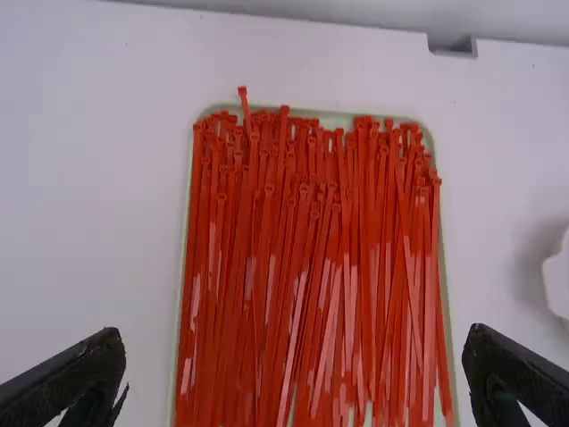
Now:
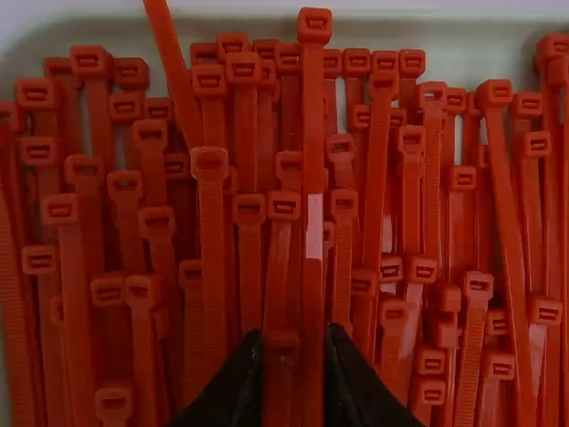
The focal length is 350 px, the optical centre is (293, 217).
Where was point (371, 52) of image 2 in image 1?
[302, 118]
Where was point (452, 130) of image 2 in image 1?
[327, 142]
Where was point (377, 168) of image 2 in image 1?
[301, 148]
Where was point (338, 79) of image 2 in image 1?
[292, 125]
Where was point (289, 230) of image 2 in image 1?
[274, 160]
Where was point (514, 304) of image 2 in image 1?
[342, 190]
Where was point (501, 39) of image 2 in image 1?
[343, 117]
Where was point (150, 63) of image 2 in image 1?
[238, 116]
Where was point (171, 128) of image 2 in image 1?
[243, 133]
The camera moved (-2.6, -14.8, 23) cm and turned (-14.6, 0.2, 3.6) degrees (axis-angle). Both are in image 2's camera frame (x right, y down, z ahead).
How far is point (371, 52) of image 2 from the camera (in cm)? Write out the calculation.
Same point in image 1: (302, 118)
Lens distortion: small
With the camera's turn undone = (302, 118) rotated by (14.6, -0.2, -3.6) degrees = (292, 11)
Disparity in x = 292 − 371 = -79 px
Pixels from centre = 292 − 293 = -1 px
Depth = (focal length × move right − pixels from centre × move ahead) ÷ disparity = (350 × (-2.6) − (-1) × 23) ÷ (-79) = (-910 − (-23)) ÷ (-79) = -887 ÷ (-79) = 11.2 cm
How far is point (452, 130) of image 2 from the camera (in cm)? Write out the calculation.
Same point in image 1: (327, 142)
Lens distortion: small
With the camera's turn undone = (327, 142) rotated by (14.6, -0.2, -3.6) degrees = (321, 39)
Disparity in x = 321 − 452 = -131 px
Pixels from centre = 321 − 293 = 28 px
Depth = (focal length × move right − pixels from centre × move ahead) ÷ disparity = (350 × (-2.6) − 28 × 23) ÷ (-131) = (-910 − 644) ÷ (-131) = -1554 ÷ (-131) = 11.9 cm
